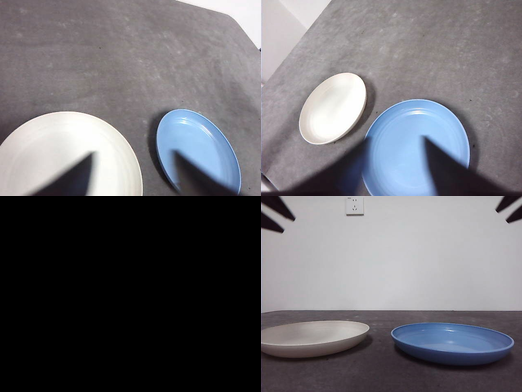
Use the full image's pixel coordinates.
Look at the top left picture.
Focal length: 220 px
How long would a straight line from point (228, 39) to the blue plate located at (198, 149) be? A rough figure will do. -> I'd say 612 mm.
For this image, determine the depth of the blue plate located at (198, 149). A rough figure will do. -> Looks like 457 mm.
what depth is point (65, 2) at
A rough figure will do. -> It's about 537 mm away.
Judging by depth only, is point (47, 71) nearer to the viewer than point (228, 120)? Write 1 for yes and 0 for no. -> 1
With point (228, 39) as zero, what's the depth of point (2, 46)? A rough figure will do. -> Something like -509 mm.
